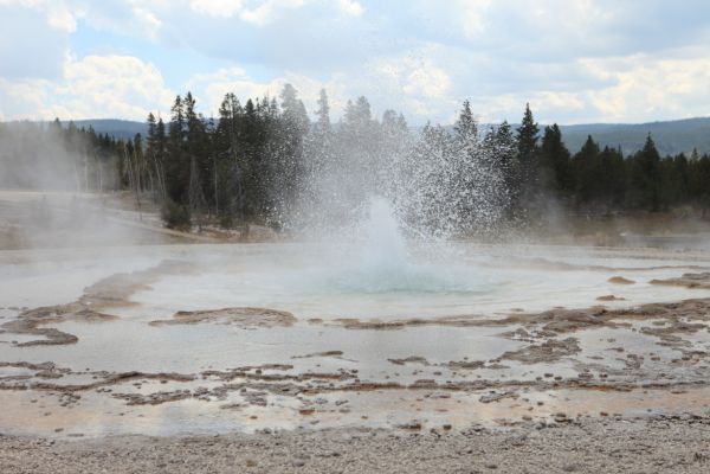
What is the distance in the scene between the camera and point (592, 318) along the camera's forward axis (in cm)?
1700

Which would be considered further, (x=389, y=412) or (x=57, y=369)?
(x=57, y=369)

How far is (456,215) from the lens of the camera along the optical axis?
49.4m

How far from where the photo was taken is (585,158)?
6209cm

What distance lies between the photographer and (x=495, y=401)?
1072cm

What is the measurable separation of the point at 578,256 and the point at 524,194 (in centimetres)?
2356

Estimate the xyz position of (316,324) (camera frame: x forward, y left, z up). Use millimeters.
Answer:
(16625, 884, -2000)

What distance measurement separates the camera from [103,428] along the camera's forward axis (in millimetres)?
9539

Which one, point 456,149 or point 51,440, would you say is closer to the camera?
point 51,440

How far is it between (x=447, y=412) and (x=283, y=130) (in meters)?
52.1

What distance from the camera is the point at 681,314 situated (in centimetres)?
1778

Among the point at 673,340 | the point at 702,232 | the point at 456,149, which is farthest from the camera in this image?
the point at 702,232

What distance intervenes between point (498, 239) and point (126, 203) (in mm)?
36262

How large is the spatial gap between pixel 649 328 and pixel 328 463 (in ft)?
34.6

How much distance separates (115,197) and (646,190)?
4854cm

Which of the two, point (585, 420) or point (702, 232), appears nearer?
point (585, 420)

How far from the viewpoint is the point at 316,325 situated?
16500mm

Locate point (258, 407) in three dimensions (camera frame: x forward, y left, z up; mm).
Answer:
(10477, 1398, -2461)

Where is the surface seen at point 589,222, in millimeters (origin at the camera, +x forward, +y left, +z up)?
(57438, -18663, 1175)

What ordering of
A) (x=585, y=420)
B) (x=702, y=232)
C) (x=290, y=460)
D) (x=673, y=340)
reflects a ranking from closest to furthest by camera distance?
(x=290, y=460)
(x=585, y=420)
(x=673, y=340)
(x=702, y=232)

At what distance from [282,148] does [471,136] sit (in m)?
17.3

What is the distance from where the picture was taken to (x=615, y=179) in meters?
60.9

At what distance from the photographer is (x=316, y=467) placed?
26.5 feet
